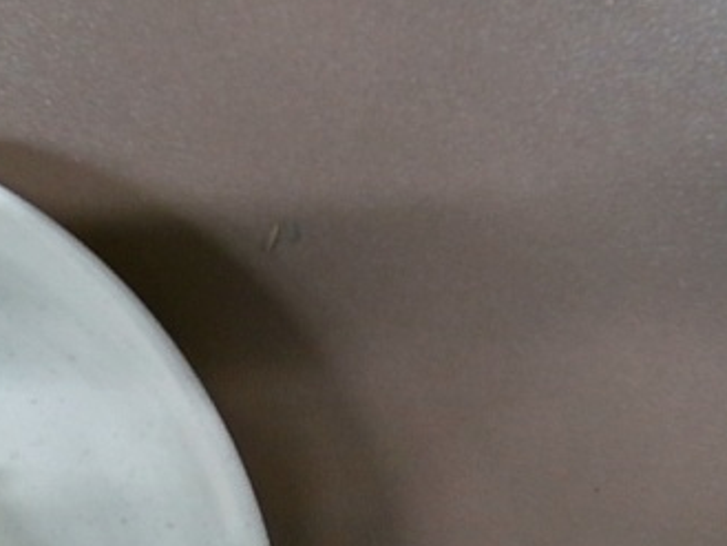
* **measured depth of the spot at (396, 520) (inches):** 6.3
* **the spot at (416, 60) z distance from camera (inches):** 5.8
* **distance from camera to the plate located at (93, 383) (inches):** 6.0
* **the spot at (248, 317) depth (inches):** 6.2
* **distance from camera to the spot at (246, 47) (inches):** 5.9
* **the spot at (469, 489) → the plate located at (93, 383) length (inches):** 2.8
